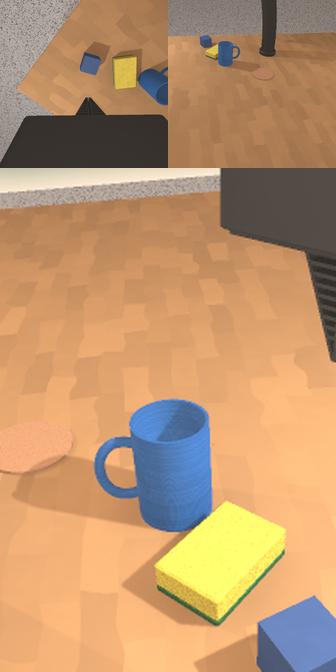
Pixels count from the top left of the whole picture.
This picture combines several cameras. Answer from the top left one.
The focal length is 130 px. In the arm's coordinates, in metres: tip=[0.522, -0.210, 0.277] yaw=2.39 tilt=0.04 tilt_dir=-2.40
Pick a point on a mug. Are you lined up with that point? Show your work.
Mug: pixel (154, 83)
Spot straight below the gripper: (81, 52)
Gap right in the image ≈ 0.194 m
Gap up in the image ≈ -0.072 m
Image right, in the arm's axes = (cos(yaw), sin(yaw)) = (cos(2.39), sin(2.39)) = (-0.731, 0.683)
Image up, in the arm's axes = (-sin(yaw), cos(yaw)) = (-0.683, -0.731)
Move = gap right × image right + gap up × image up = 0.194 × (-0.731, 0.683) + (-0.072) × (-0.683, -0.731) = (-0.093, 0.185) m
Target = tip + move = (0.522, -0.210) + (-0.093, 0.185) = (0.429, -0.025) m
Length of the move = √((-0.093)² + 0.185²) = 0.207 m
Lined up (within 0.02 m)? 0.207 ≥ 0.02, so no
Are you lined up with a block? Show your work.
Block: pixel (90, 63)
Spot straight below the gripper: (81, 52)
Gap right in the image ≈ 0.023 m
Gap up in the image ≈ -0.023 m
Image right, in the arm's axes = (cos(yaw), sin(yaw)) = (cos(2.39), sin(2.39)) = (-0.731, 0.683)
Image up, in the arm's axes = (-sin(yaw), cos(yaw)) = (-0.683, -0.731)
Move = gap right × image right + gap up × image up = 0.023 × (-0.731, 0.683) + (-0.023) × (-0.683, -0.731) = (-0.001, 0.033) m
Target = tip + move = (0.522, -0.210) + (-0.001, 0.033) = (0.521, -0.177) m
Length of the move = √((-0.001)² + 0.033²) = 0.033 m
Lined up (within 0.02 m)? 0.033 ≥ 0.02, so no
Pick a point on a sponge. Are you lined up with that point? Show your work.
Sponge: pixel (124, 71)
Spot straight below the gripper: (81, 52)
Gap right in the image ≈ 0.129 m
Gap up in the image ≈ -0.055 m
Image right, in the arm's axes = (cos(yaw), sin(yaw)) = (cos(2.39), sin(2.39)) = (-0.731, 0.683)
Image up, in the arm's axes = (-sin(yaw), cos(yaw)) = (-0.683, -0.731)
Move = gap right × image right + gap up × image up = 0.129 × (-0.731, 0.683) + (-0.055) × (-0.683, -0.731) = (-0.057, 0.128) m
Target = tip + move = (0.522, -0.210) + (-0.057, 0.128) = (0.465, -0.082) m
Length of the move = √((-0.057)² + 0.128²) = 0.140 m
Lined up (within 0.02 m)? 0.140 ≥ 0.02, so no
